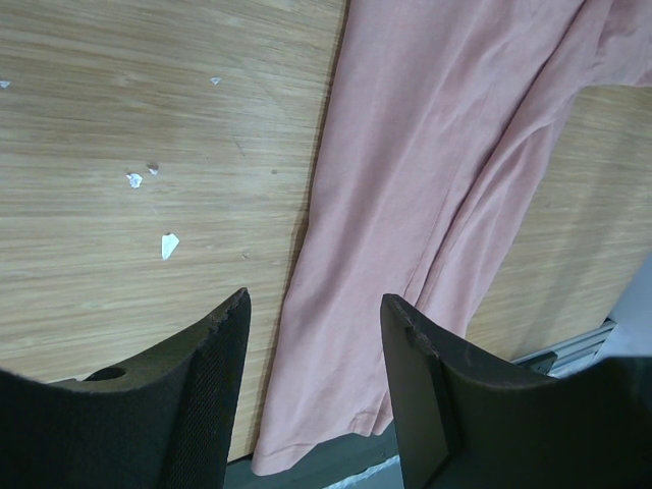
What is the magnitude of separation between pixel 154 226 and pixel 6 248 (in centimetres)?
6.3

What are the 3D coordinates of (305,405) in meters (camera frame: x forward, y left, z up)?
(0.345, 0.019, -0.138)

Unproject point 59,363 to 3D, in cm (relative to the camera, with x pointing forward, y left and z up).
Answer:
(22.0, 14.9, -6.5)

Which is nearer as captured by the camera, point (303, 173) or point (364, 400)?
point (303, 173)

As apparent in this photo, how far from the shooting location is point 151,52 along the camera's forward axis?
17.0 cm

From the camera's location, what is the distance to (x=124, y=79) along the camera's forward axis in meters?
0.170

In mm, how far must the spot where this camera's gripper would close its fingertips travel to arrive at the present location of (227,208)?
101

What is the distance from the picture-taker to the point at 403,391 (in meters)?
0.108

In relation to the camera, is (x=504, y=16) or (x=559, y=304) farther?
(x=559, y=304)

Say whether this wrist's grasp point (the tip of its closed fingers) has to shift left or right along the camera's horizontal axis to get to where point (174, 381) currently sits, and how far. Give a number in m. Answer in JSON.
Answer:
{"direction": "left", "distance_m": 0.023}

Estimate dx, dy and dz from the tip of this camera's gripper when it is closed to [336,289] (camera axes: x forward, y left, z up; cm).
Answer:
(13.4, -1.0, -1.2)

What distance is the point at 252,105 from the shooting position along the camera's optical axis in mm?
203

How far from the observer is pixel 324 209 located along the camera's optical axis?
0.821ft

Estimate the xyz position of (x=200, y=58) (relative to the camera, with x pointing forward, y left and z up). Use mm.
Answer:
(181, 58, 86)

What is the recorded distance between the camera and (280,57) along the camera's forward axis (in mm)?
198

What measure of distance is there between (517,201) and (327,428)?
10.66 inches

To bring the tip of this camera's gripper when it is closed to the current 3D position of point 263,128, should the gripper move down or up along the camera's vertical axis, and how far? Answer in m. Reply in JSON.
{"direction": "up", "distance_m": 0.081}

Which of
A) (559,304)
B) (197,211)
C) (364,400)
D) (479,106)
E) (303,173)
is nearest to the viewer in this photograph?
(197,211)

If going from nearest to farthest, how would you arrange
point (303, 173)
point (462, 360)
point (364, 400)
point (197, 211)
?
point (462, 360) < point (197, 211) < point (303, 173) < point (364, 400)

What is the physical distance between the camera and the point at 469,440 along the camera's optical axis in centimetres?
6.4

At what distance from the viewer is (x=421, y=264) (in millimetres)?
337

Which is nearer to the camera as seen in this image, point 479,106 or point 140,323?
point 140,323

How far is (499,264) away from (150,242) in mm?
319

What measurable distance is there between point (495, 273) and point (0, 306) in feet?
1.263

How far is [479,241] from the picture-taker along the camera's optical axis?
34.8 centimetres

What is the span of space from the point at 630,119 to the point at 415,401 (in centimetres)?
45.4

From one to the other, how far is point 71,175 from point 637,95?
48.2 centimetres
